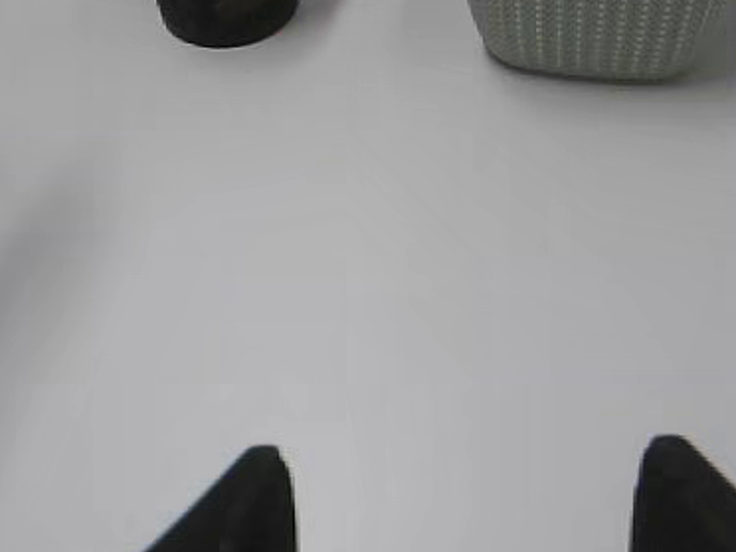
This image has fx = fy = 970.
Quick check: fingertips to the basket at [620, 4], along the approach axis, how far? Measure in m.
0.385 metres
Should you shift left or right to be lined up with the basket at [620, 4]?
Right
